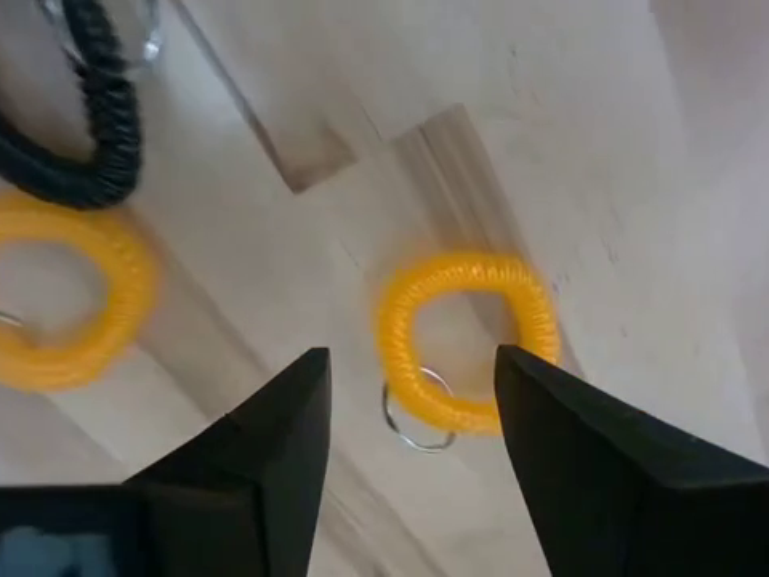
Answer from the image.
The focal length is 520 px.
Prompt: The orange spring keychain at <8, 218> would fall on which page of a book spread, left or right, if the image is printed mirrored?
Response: right

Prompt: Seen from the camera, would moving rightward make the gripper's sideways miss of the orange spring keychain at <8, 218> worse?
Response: yes

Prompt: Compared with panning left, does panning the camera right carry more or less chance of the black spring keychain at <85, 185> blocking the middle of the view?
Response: less

